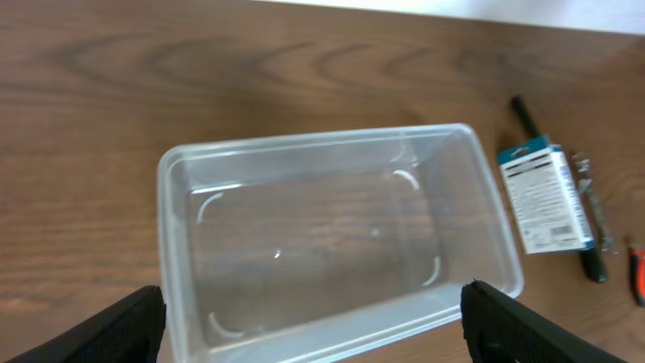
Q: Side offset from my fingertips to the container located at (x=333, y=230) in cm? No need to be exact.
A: Approximately 1 centimeter right.
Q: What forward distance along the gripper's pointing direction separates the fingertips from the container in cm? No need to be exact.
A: Looks like 25 centimeters.
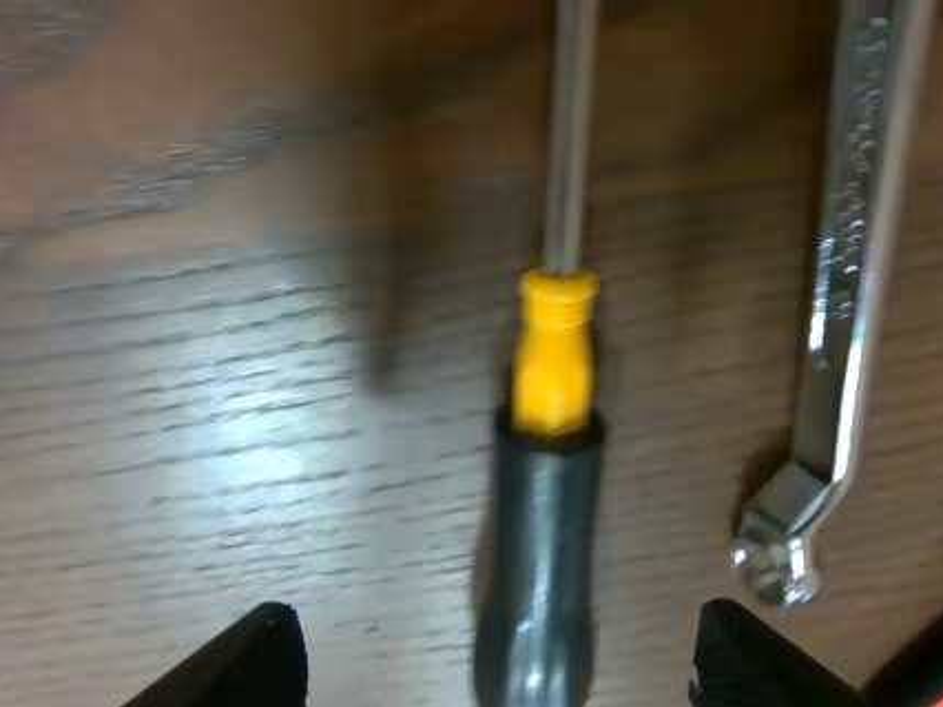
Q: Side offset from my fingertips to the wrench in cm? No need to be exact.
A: Approximately 5 centimeters right.
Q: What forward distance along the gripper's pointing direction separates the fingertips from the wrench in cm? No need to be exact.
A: Looks like 3 centimeters.
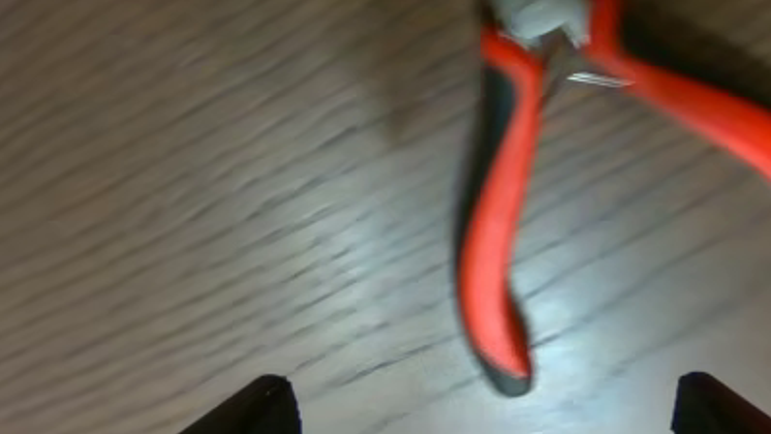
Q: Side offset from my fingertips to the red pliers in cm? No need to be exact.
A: Approximately 1 centimeter right.
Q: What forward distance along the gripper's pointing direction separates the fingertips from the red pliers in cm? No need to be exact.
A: Looks like 4 centimeters.
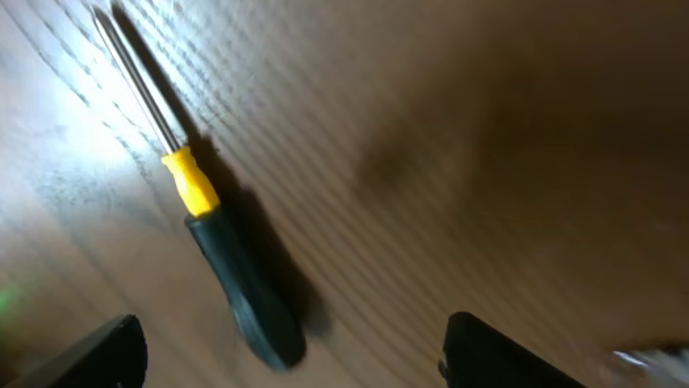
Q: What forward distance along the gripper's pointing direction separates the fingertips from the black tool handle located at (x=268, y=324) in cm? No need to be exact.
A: Looks like 6 centimeters.
